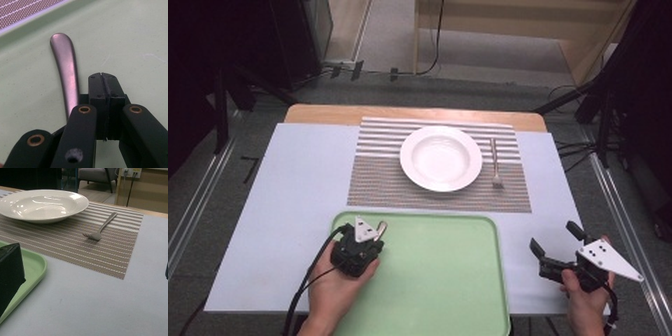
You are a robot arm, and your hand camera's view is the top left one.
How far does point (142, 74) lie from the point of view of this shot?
around 12.7 centimeters
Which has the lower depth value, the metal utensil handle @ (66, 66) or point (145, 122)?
point (145, 122)
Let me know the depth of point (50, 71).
around 12.6 centimeters
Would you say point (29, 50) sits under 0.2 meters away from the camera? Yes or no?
yes
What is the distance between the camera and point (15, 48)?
around 13.3 centimeters
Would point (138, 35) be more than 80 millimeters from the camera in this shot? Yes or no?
yes
